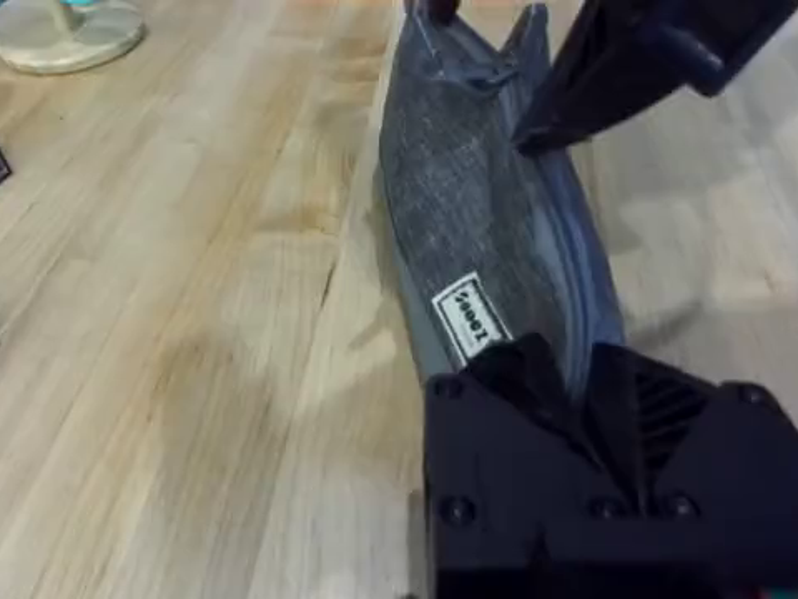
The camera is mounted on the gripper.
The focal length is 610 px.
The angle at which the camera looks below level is 49 deg.
